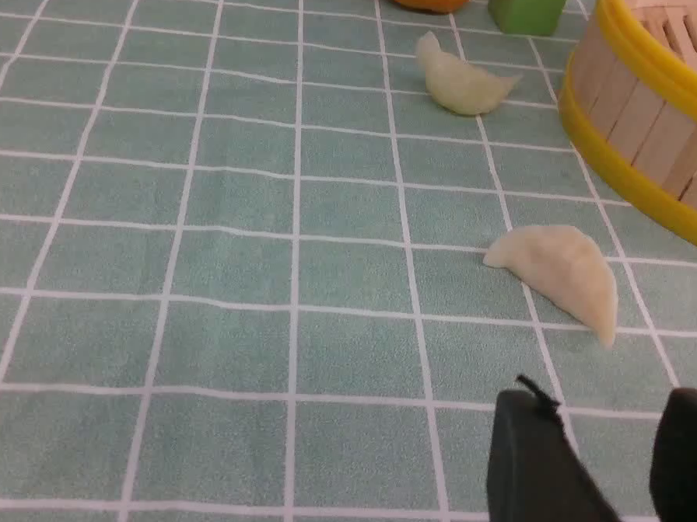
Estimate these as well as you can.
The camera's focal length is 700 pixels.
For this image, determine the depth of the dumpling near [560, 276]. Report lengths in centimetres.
27.8
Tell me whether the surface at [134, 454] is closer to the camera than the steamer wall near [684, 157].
yes
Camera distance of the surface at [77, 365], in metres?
0.230
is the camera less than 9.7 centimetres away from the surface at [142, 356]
no
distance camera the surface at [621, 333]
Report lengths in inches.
10.9
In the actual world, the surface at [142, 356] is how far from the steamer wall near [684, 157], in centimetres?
23.9
